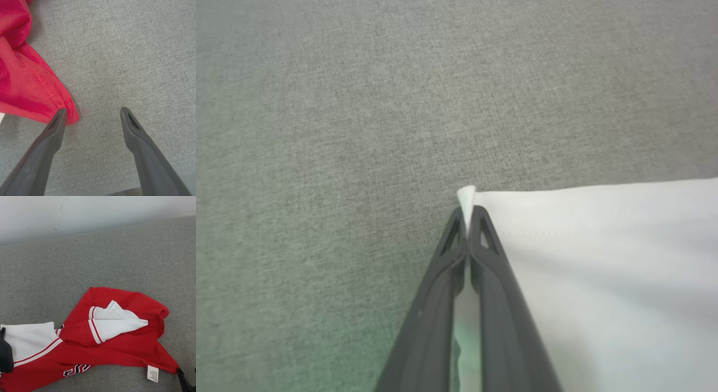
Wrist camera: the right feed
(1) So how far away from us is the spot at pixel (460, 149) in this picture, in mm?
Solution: 122 millimetres
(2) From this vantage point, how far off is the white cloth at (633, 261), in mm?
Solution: 98 millimetres
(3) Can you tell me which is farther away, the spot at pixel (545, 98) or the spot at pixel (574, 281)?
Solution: the spot at pixel (545, 98)
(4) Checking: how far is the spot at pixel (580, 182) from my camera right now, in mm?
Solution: 115 millimetres
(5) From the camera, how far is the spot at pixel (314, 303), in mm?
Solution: 98 millimetres
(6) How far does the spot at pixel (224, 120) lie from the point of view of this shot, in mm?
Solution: 133 millimetres
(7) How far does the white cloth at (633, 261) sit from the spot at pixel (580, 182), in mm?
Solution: 38 millimetres
